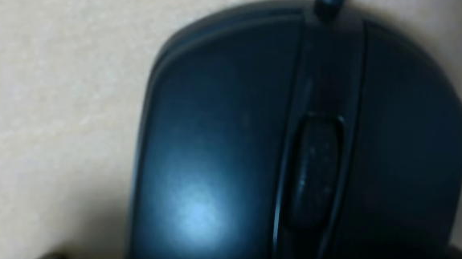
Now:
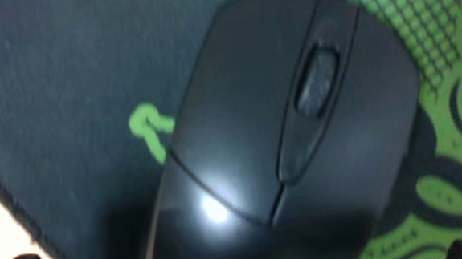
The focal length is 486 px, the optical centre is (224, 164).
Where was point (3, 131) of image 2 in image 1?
out of view
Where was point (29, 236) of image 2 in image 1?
out of view
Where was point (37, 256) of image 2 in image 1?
on the gripper
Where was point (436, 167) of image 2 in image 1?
out of view
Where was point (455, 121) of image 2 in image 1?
out of view
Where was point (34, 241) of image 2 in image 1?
out of view
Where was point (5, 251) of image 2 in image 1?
out of view
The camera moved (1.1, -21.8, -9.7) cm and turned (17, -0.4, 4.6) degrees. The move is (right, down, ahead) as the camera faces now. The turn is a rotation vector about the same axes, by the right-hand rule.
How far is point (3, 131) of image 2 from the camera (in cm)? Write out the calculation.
In image 1: out of view, so can't triangulate
Depth by eye ≈ 14.4 cm
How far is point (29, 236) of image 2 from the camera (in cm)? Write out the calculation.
In image 1: out of view, so can't triangulate
Depth by eye ≈ 15.2 cm
